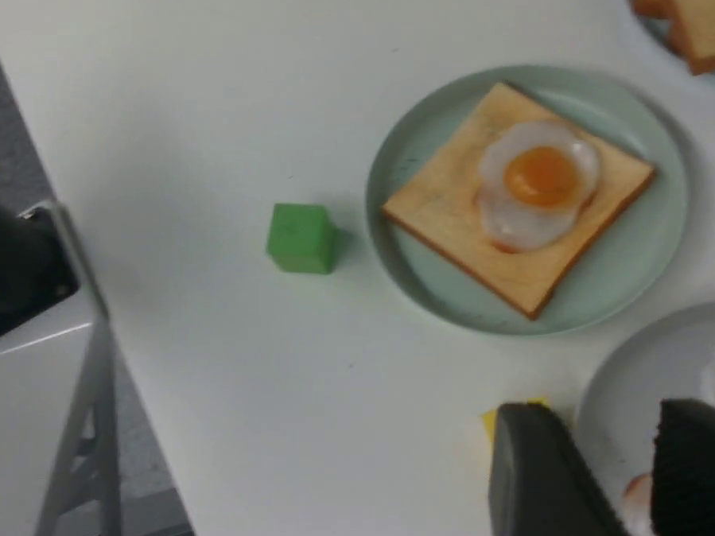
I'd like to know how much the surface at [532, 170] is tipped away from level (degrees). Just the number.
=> 4
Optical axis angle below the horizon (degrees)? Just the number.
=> 64
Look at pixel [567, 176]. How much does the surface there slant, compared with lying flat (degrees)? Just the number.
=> 19
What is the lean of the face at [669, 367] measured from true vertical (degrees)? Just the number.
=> 81
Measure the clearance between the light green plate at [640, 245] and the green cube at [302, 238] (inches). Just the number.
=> 0.9
